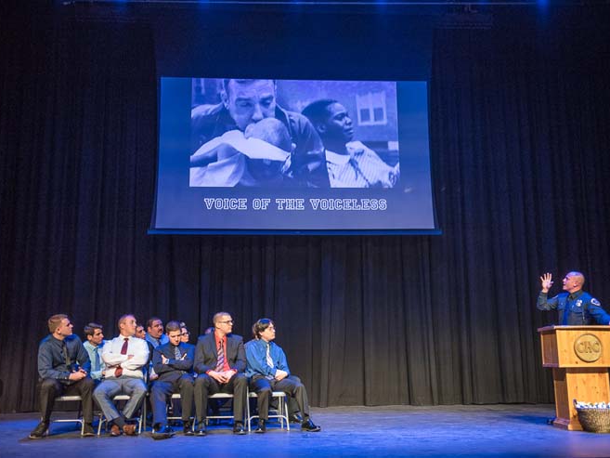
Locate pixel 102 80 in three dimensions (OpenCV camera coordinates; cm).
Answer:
(-266, -196, 858)

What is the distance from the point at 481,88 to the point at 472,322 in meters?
3.20

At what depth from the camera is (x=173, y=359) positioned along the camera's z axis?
619 centimetres

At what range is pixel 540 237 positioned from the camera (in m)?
8.62

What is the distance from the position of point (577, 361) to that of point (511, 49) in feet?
16.4

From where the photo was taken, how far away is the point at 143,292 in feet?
26.8

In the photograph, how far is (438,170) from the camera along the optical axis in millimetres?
8680

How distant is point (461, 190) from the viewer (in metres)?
8.67

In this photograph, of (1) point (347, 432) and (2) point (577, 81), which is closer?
(1) point (347, 432)

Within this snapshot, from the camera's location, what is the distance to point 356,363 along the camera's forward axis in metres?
8.19

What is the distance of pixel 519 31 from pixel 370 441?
639cm

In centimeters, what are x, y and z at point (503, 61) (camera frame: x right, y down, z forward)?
(277, -233, 901)

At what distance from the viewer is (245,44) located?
329 inches

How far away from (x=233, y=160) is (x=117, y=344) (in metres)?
2.79

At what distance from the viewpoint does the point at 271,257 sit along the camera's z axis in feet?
27.4

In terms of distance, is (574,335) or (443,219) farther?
(443,219)

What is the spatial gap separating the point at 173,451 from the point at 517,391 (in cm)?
503

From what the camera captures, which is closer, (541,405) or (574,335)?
(574,335)

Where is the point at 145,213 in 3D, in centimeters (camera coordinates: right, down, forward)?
(-204, -20, 834)

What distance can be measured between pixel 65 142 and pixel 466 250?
5.40m

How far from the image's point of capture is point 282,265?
8.38 m
